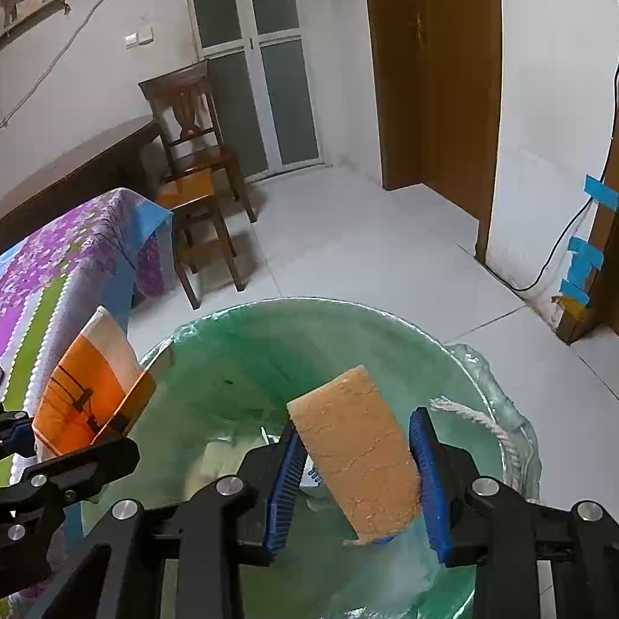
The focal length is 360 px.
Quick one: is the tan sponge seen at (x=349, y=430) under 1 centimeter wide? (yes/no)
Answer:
No
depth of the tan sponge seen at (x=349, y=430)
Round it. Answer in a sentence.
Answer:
The tan sponge seen at (x=349, y=430) is at a depth of 10 centimeters.
